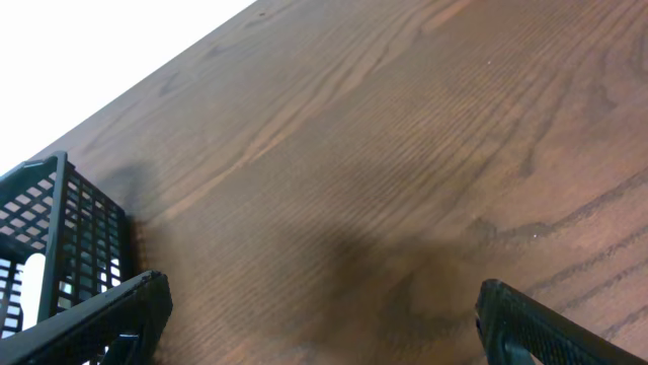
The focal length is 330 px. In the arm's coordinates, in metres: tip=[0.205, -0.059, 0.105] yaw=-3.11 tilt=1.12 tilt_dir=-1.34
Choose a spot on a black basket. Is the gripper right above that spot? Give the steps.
Black basket: pixel (64, 222)
Where the gripper would land: (404, 363)
Error right in the picture ≈ -0.222 m
Error up in the picture ≈ 0.092 m
Picture right, in the arm's axes = (cos(yaw), sin(yaw)) = (cos(-3.11), sin(-3.11)) = (-1.000, -0.032)
Picture up, in the arm's axes = (-sin(yaw), cos(yaw)) = (0.032, -1.000)
Move = error right × picture right + error up × picture up = -0.222 × (-1.000, -0.032) + 0.092 × (0.032, -1.000) = (0.225, -0.085) m
New position = tip + move = (0.205, -0.059) + (0.225, -0.085) = (0.430, -0.144) m
Length of the move = √(0.225² + (-0.085)²) = 0.241 m
Lined up (within 0.02 m)? 0.241 ≥ 0.02, so no
